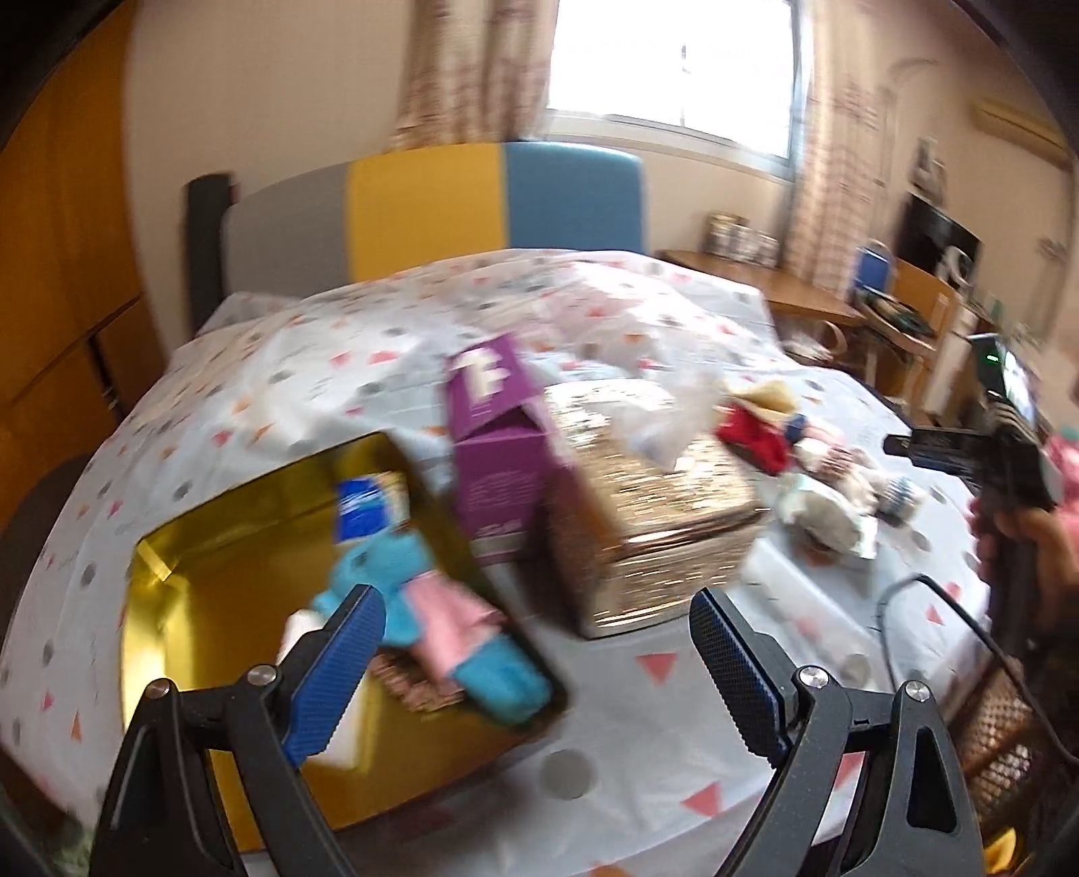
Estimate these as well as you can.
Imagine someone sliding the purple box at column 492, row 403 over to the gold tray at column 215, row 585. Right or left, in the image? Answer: left
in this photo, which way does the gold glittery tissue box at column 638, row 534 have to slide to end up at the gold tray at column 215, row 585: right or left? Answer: left
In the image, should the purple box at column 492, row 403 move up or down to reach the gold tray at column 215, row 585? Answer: down
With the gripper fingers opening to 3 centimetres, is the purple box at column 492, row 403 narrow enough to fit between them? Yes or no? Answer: No
